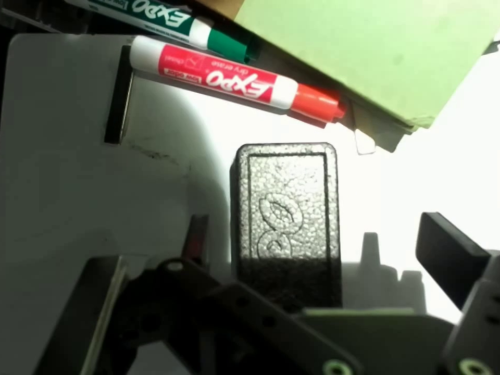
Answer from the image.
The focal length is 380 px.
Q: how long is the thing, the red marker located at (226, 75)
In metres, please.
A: About 0.119 m
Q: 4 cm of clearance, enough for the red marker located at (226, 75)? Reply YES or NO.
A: YES
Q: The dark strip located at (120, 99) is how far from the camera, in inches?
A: About 8.7 in
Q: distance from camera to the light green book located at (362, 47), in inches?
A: About 7.0 in
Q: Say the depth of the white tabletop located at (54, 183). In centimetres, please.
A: About 23.1 cm
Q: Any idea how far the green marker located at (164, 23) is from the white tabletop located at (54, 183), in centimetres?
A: About 11.5 cm
